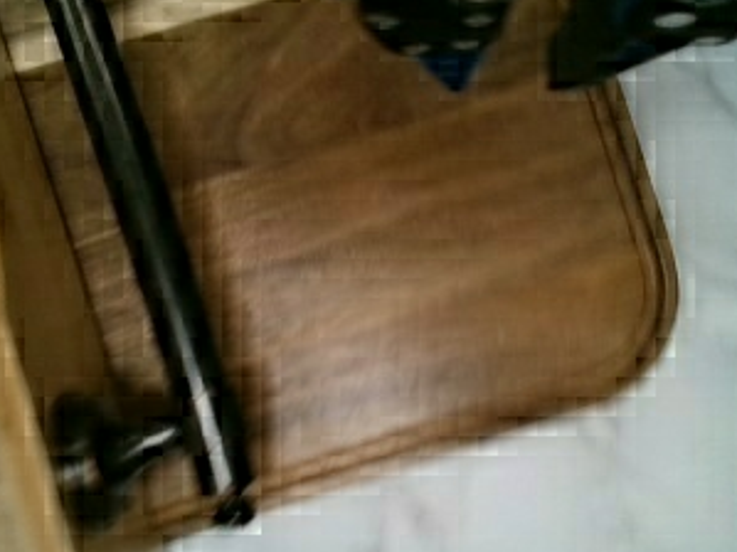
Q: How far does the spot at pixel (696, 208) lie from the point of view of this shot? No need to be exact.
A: 36 cm
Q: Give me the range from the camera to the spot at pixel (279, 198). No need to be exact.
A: 35 cm
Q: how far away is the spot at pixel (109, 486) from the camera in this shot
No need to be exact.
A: 26 cm
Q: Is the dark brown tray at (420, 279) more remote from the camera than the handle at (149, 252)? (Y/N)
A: Y
